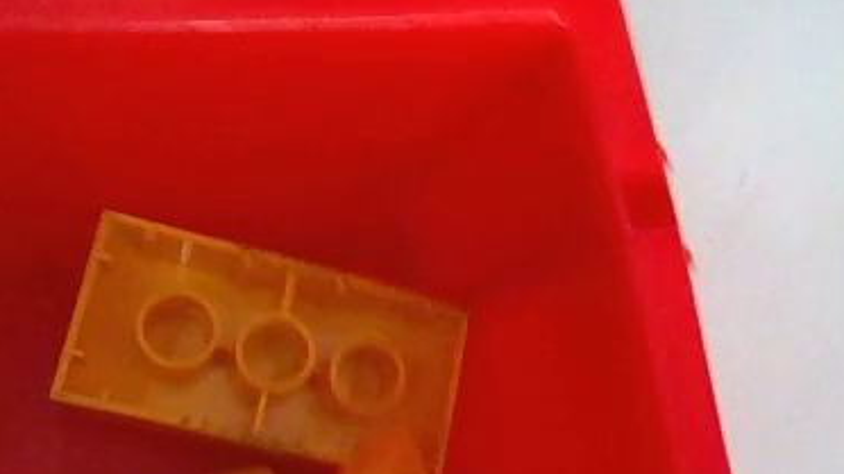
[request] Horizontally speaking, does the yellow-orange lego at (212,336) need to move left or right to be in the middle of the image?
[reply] right
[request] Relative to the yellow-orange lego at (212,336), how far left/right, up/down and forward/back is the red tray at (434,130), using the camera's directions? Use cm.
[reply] 3.5 centimetres right, 3.0 centimetres up, 0.8 centimetres back
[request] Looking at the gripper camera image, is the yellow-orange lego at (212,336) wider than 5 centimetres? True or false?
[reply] false
